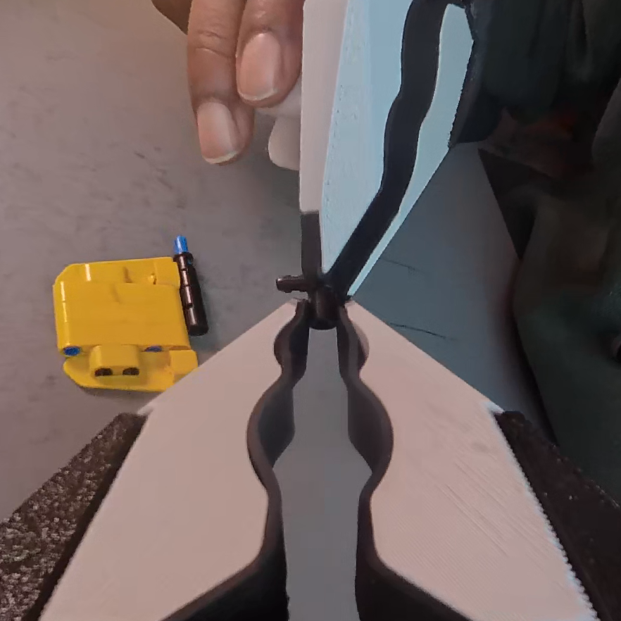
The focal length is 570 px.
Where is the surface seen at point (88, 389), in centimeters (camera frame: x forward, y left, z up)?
(17.2, 6.7, -2.5)

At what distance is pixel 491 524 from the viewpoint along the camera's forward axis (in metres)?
0.073

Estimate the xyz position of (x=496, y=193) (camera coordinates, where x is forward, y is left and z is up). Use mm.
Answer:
(368, -120, 73)

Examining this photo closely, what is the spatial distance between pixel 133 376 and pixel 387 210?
0.092 m

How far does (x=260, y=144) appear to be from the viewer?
27.9 centimetres

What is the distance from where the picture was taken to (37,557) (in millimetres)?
70

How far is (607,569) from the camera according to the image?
6.6 cm

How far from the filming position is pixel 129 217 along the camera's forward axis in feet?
0.716

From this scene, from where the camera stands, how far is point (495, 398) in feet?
0.806

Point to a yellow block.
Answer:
(122, 324)

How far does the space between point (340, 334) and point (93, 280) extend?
0.095 m

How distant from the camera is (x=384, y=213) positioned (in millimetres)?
152

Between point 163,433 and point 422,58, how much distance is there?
13.2cm

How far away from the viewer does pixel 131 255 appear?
0.208 metres
